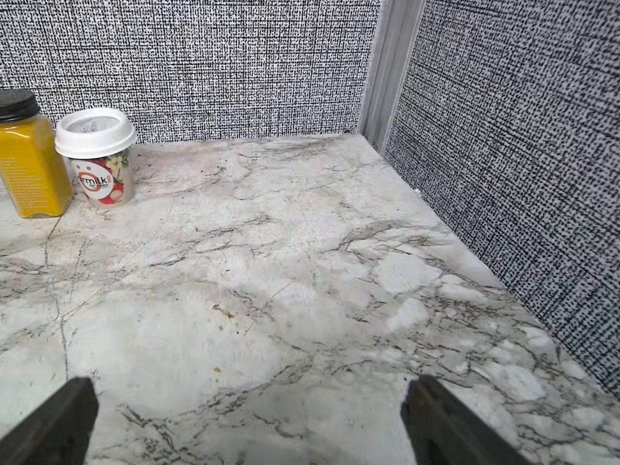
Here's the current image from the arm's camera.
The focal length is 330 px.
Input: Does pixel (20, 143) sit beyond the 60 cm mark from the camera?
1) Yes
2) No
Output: 2
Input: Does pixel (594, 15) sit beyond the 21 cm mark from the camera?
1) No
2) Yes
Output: 2
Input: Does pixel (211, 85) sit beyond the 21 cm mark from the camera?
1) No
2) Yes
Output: 2
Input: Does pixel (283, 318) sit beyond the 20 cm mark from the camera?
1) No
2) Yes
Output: 2
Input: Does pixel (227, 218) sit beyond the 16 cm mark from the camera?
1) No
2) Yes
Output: 2
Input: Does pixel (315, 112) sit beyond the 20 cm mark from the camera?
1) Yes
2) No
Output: 1
